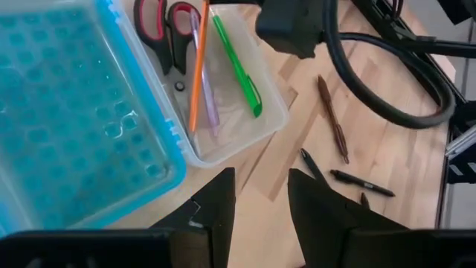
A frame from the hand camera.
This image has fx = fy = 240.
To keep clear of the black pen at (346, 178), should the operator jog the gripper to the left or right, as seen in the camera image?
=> left
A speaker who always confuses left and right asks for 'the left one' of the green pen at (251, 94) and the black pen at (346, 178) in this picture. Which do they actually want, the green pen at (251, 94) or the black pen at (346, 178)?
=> the black pen
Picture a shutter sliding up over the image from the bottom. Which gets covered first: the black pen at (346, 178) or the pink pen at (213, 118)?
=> the black pen
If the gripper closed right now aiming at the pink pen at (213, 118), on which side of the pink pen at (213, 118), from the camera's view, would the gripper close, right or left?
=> right
